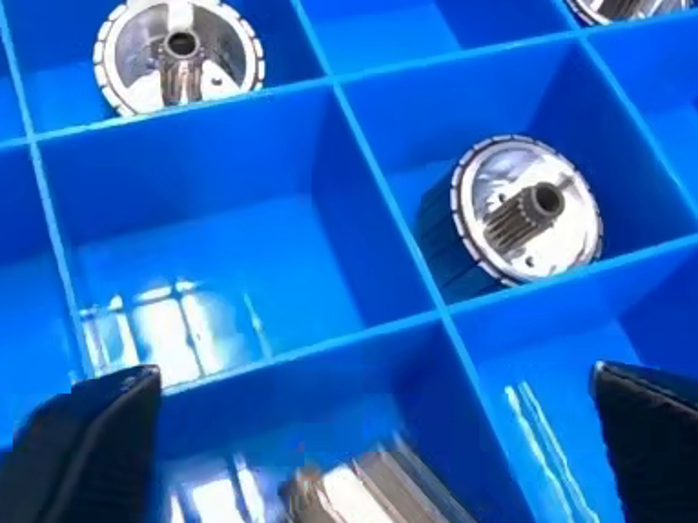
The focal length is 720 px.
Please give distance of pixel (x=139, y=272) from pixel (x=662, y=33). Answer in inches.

My estimate is 5 inches.

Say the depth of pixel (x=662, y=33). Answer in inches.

Somewhere near 7 inches.

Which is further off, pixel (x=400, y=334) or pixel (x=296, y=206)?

I think pixel (x=296, y=206).

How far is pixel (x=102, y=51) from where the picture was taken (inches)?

Looks like 6 inches.

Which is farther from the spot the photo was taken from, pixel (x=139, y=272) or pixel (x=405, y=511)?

Pixel (x=139, y=272) is the more distant one.

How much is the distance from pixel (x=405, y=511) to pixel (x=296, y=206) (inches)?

Somewhere around 3 inches.

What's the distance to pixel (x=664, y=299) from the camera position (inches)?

That's 6 inches.

